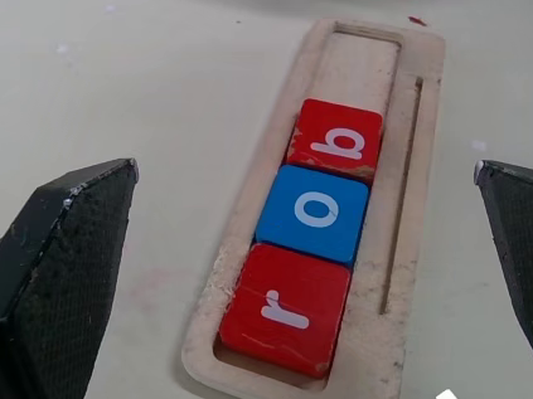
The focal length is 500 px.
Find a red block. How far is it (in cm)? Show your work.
Location: (285, 310)
Opposite edges: (234, 290), (340, 325)
Span in pixels = sqrt((340 - 234)^2 + (325 - 290)^2) = 112 px
True span: about 3.1 cm
Distance from the camera = focal length * true span / span in pixels = 500 * 3.1 / 112 = 13.8 cm
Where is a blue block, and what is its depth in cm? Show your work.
Location: (314, 212)
Opposite edges: (268, 200), (361, 226)
Span in pixels = sqrt((361 - 268)^2 + (226 - 200)^2) = 97 px
True span: about 3.1 cm
Distance from the camera = focal length * true span / span in pixels = 500 * 3.1 / 97 = 16.0 cm
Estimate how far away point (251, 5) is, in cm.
24.4
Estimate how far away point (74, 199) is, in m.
0.075
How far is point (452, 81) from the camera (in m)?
0.209
